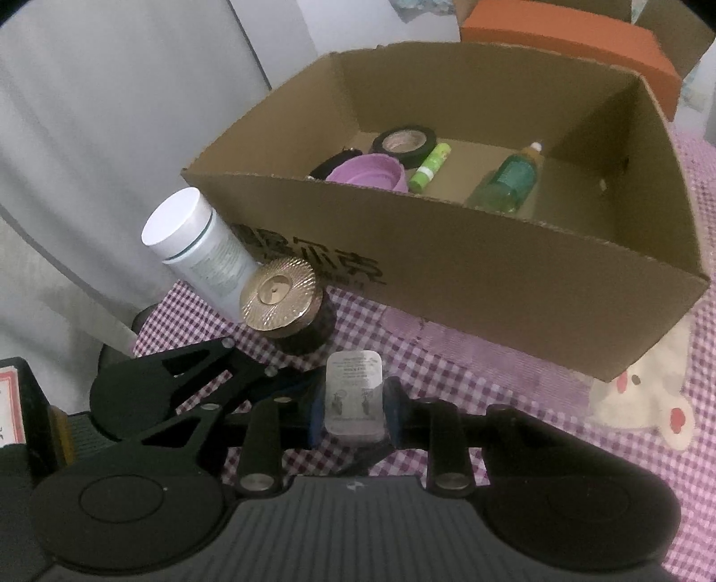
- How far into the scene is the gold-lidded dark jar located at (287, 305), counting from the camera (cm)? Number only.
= 20.7
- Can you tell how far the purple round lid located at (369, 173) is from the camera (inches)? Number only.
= 11.8
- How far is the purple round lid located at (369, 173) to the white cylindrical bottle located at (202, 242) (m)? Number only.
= 0.174
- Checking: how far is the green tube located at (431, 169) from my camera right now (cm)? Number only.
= 27.7
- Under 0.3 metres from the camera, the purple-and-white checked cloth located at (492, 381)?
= Yes.
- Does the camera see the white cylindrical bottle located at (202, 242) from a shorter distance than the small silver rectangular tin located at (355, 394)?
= No.
